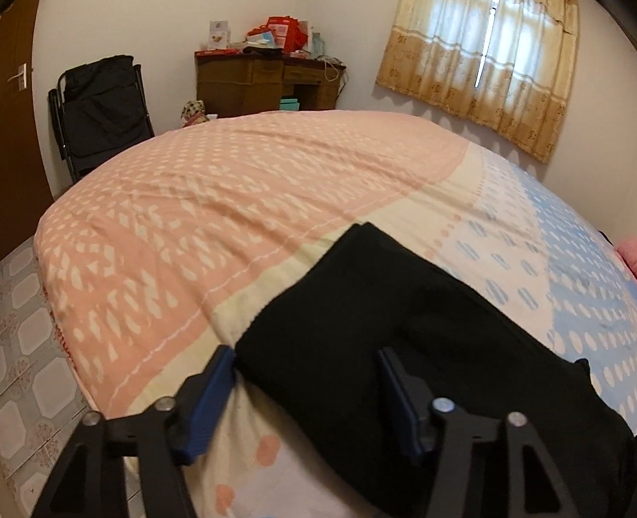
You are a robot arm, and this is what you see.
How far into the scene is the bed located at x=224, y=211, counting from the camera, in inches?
7.6 inches.
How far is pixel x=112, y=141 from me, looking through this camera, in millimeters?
1037 millimeters.
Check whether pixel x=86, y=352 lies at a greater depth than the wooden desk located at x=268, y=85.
No.
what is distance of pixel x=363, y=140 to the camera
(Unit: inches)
18.0 inches.
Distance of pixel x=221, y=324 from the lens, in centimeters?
12.6 centimeters.
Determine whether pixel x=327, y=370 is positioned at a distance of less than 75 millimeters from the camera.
No.
